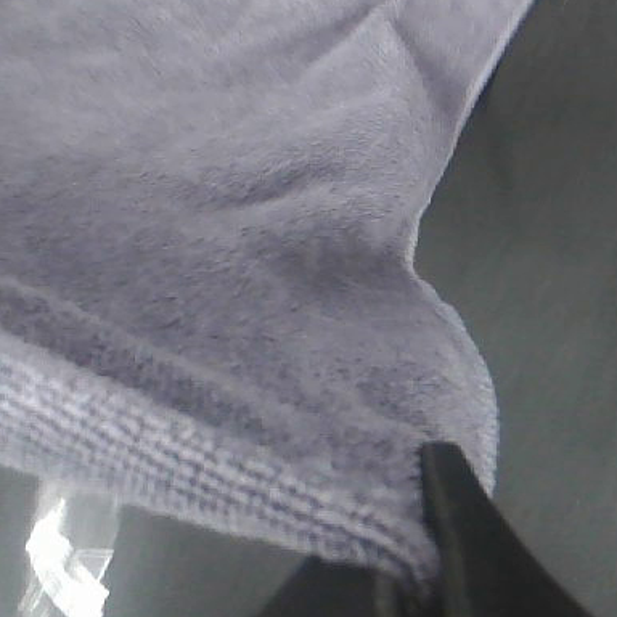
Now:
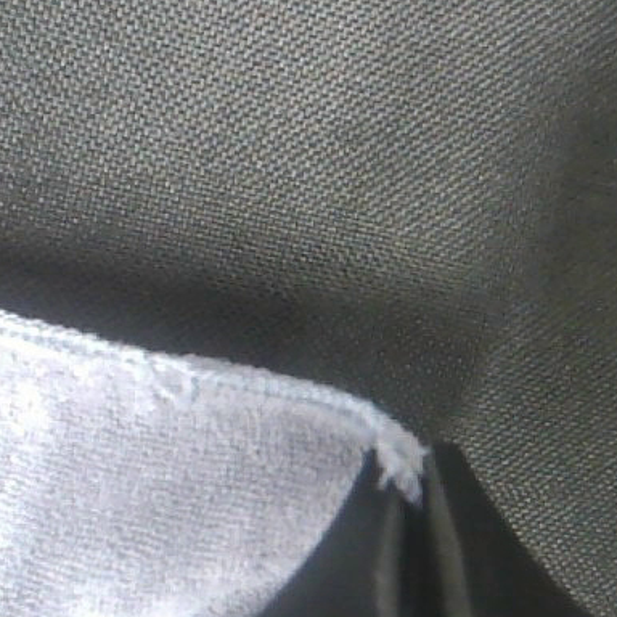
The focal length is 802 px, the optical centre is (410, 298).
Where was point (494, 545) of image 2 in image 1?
on the gripper
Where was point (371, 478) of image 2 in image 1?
on the gripper
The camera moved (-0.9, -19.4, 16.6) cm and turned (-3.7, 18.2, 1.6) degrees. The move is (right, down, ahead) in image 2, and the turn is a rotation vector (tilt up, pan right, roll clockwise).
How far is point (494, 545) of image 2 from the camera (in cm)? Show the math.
Same point in image 1: it moves with the camera, so can't triangulate
Depth by eye ≈ 8.8 cm
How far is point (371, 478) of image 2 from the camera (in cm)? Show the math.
Same point in image 1: it moves with the camera, so can't triangulate
Depth by eye ≈ 10.3 cm
